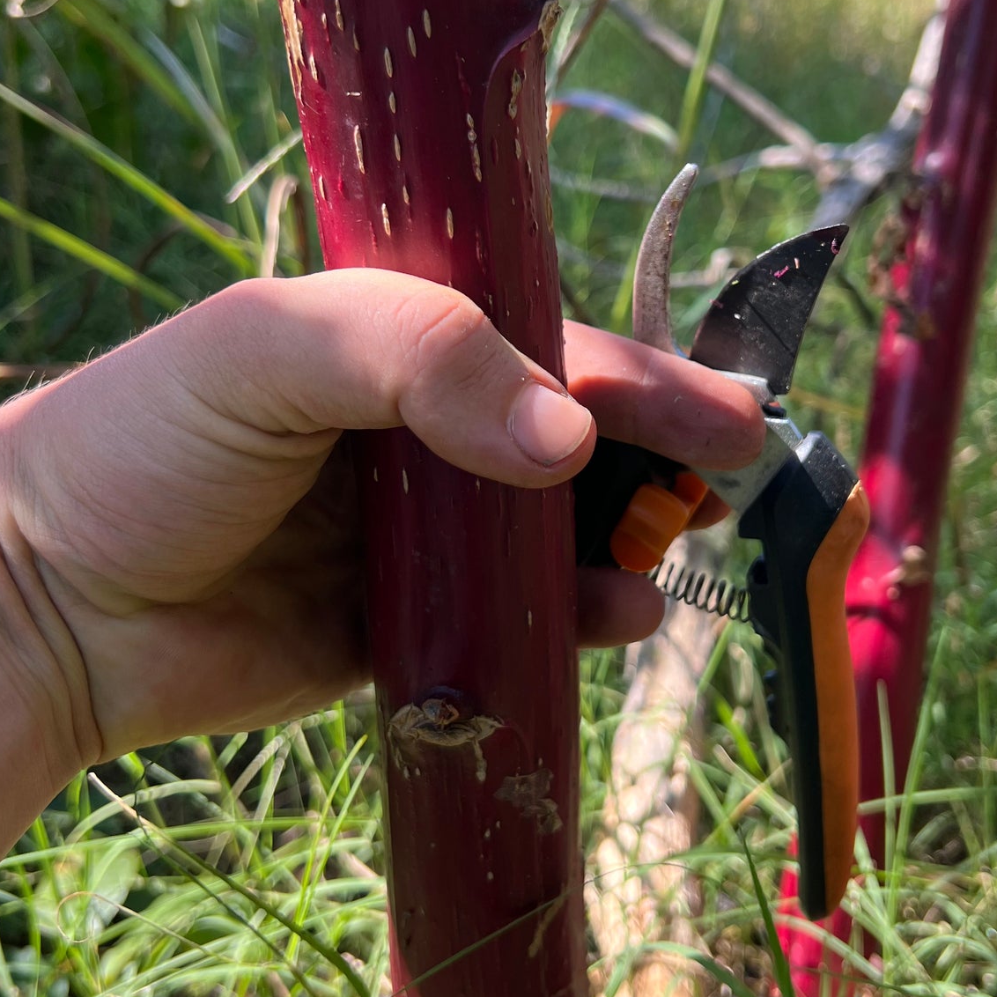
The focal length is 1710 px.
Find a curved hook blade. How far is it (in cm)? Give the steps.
Pixel: (660, 266)
Edge pixels: (646, 343), (683, 166)
Size in the image = √((683 − 646)² + (343 − 166)²) = 181 px
Actual size ≈ 4.3 cm
Distance = focal length × actual size / size in the image = 1710 × 4.3 / 181 = 40.6 cm
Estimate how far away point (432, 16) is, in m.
0.31
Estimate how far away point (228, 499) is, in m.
0.38
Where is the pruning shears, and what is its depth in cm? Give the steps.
Pixel: (771, 517)
Edge pixels: (683, 171), (831, 909)
Size in the image = √((831 − 683)² + (909 − 171)²) = 753 px
Actual size ≈ 18.4 cm
Distance = focal length × actual size / size in the image = 1710 × 18.4 / 753 = 41.8 cm
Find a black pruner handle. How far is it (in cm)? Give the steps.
Pixel: (811, 651)
Edge pixels: (804, 440), (824, 916)
Size in the image = √((824 − 804)² + (916 − 440)²) = 476 px
Actual size ≈ 11.9 cm
Distance = focal length × actual size / size in the image = 1710 × 11.9 / 476 = 42.8 cm
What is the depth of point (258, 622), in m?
0.44
